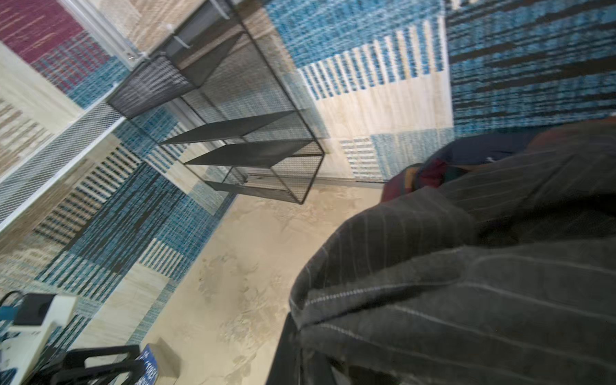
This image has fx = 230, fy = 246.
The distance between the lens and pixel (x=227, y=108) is 21.9 inches.
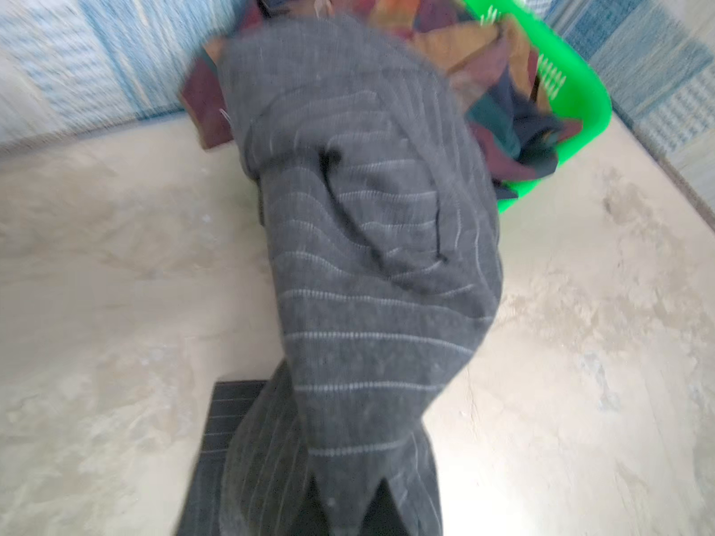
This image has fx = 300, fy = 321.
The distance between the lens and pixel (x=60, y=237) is 10.7 inches.
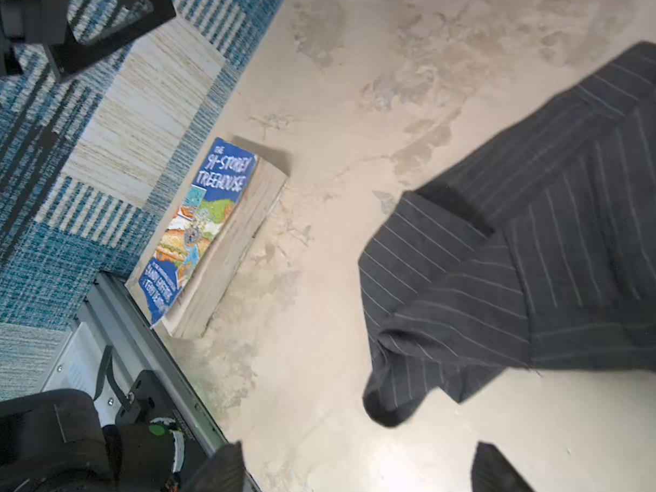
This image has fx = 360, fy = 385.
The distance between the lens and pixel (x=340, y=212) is 14.0 inches.
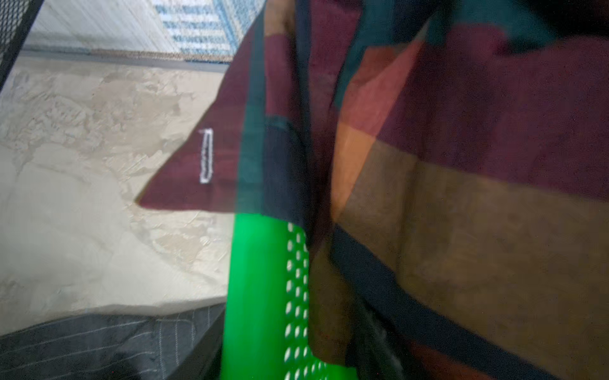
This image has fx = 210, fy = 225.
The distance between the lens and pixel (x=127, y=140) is 8.5 inches.
